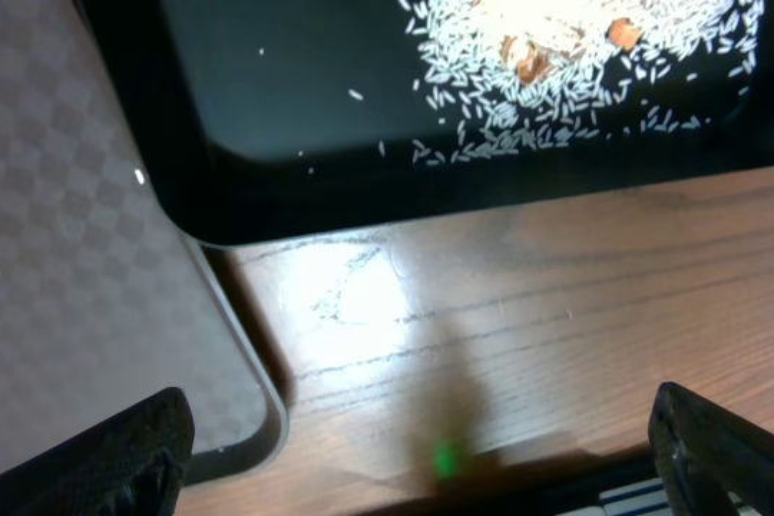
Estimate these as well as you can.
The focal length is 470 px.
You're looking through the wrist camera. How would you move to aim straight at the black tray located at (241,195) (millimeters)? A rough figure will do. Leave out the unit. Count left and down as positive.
80, -7
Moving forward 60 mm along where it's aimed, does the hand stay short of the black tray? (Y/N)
Y
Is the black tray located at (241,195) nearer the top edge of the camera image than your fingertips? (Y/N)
Y
